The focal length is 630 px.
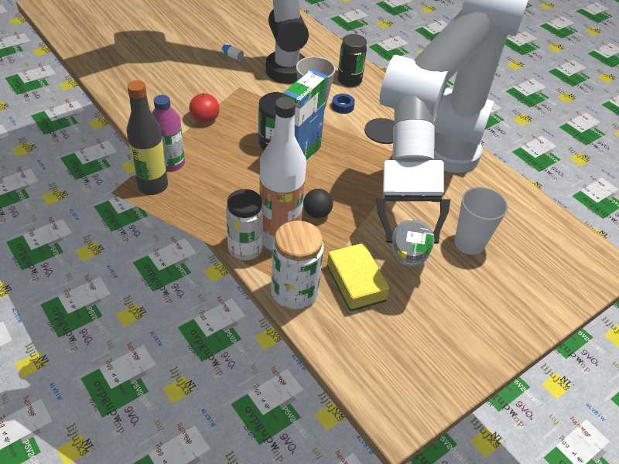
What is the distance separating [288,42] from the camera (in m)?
1.422

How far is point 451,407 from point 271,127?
0.639 meters

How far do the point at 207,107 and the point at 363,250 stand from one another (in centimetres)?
48.6

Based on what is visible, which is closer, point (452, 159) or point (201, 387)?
point (452, 159)

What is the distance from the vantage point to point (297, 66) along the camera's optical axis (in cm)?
137.1

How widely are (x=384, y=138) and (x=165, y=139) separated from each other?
18.52 inches

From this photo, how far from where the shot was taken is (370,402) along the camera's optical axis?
0.955 m

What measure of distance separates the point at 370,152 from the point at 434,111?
0.274 metres

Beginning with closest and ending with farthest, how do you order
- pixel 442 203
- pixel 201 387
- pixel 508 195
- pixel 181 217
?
pixel 442 203 → pixel 181 217 → pixel 508 195 → pixel 201 387

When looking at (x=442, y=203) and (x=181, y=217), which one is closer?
(x=442, y=203)

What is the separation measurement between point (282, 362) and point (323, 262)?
2.564 ft

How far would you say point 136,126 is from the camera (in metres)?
1.107

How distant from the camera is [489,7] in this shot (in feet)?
3.384

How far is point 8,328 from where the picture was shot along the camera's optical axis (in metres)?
1.854

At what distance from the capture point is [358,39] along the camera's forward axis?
1441 millimetres

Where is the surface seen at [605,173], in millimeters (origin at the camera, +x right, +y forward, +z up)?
(1175, 2501, 232)

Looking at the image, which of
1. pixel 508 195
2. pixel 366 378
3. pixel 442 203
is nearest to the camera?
pixel 366 378

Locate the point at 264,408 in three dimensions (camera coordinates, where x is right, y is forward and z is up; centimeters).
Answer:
(-12.5, 173.5, -48.7)

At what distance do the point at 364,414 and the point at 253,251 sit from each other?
0.342 meters

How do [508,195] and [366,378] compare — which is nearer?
[366,378]

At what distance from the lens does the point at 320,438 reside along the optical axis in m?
1.689

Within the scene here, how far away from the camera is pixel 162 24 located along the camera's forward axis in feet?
5.380

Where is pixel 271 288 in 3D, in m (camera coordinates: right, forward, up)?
(-0.063, 1.059, -0.094)
